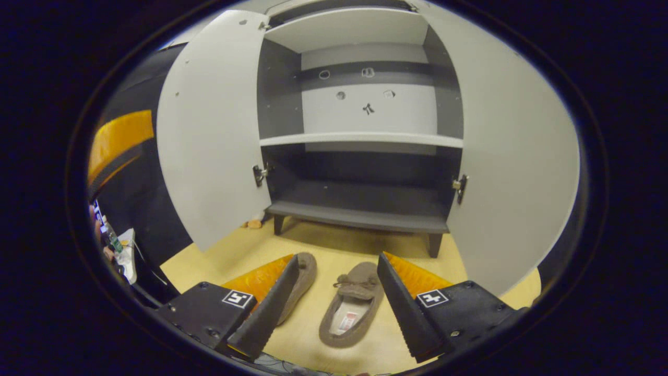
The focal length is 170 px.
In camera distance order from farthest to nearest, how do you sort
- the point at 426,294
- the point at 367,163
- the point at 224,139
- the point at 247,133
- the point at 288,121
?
the point at 367,163 > the point at 288,121 > the point at 247,133 > the point at 224,139 > the point at 426,294

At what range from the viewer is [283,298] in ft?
0.310

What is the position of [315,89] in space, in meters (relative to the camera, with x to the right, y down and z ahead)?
(-0.072, -0.443, 0.517)

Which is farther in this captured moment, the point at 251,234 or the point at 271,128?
the point at 251,234

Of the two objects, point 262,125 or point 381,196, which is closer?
point 262,125

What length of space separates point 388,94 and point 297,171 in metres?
0.453

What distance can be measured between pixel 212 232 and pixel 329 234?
0.342 metres

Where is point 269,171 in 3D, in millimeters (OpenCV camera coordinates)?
(-186, -67, 441)

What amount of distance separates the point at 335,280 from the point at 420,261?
0.219 metres

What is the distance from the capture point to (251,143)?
36.0cm

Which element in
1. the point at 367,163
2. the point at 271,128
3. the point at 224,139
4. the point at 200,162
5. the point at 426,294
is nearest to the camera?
the point at 426,294

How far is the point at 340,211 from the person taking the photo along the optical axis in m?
0.405

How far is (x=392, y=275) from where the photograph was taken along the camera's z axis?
4.09 inches

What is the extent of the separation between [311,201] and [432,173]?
42.2 cm

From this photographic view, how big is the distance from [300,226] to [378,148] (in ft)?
1.343

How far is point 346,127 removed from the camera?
0.559 m

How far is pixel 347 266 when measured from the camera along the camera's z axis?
37.4 cm

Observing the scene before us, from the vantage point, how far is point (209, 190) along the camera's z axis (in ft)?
0.873

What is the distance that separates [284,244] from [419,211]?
1.308 ft

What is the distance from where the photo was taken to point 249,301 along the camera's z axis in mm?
61

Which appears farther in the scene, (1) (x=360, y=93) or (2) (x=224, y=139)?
(1) (x=360, y=93)

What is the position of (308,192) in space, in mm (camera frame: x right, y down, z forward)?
(-86, 3, 529)

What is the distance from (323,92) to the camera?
517mm
